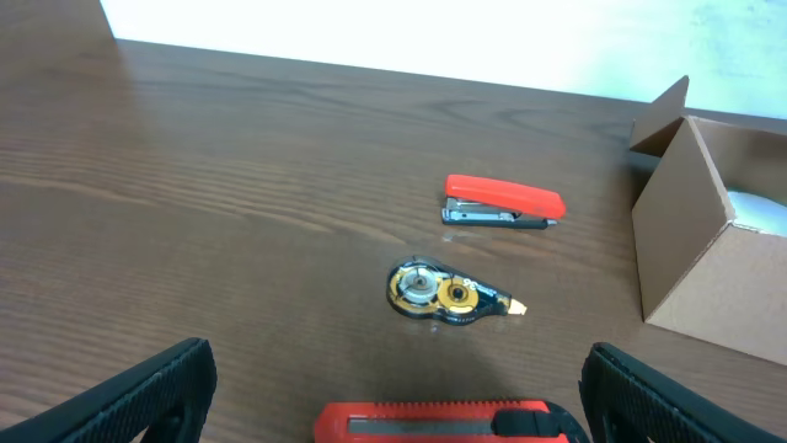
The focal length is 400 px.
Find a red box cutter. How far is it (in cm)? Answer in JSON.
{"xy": [531, 420], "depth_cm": 21.5}
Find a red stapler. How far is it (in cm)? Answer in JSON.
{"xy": [487, 202], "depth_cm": 33.4}
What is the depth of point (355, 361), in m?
0.250
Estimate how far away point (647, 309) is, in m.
0.284
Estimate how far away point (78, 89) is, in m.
0.497
